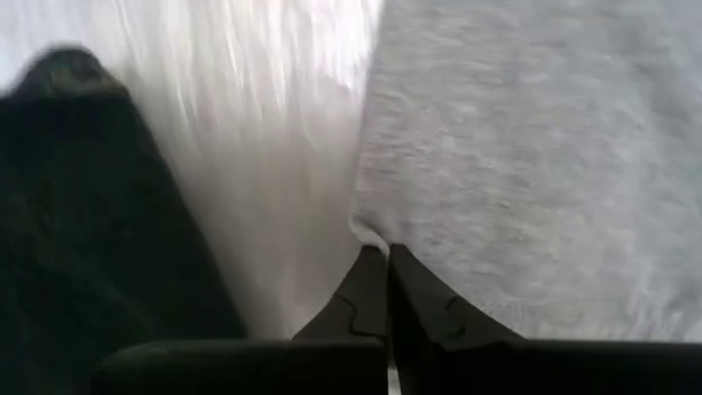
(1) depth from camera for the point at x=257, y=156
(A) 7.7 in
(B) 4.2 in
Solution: B
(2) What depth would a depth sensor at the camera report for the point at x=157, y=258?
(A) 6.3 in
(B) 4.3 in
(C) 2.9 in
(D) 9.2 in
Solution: B
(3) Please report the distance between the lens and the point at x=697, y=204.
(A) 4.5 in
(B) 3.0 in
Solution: A
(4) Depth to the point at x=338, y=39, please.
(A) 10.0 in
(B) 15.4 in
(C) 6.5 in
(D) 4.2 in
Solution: D
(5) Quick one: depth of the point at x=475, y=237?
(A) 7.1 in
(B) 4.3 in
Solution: B
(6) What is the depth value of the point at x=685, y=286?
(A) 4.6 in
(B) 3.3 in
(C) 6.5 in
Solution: A
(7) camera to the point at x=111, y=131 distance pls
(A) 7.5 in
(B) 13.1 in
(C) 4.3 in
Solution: C
